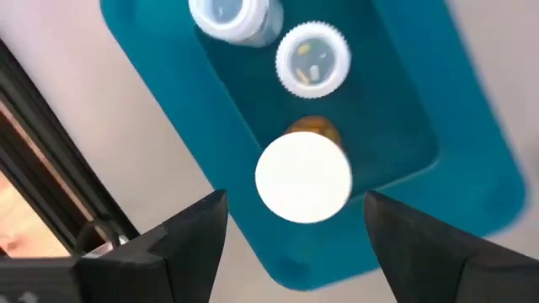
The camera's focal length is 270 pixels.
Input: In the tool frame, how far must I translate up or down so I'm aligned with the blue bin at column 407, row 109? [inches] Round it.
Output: Up by 1 in
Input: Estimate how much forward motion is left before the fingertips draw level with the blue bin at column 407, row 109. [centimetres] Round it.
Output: 7 cm
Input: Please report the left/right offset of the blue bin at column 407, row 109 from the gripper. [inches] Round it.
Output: Right by 3 in
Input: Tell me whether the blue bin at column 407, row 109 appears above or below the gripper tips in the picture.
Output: Above
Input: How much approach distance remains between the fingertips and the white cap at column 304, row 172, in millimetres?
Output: 8 mm
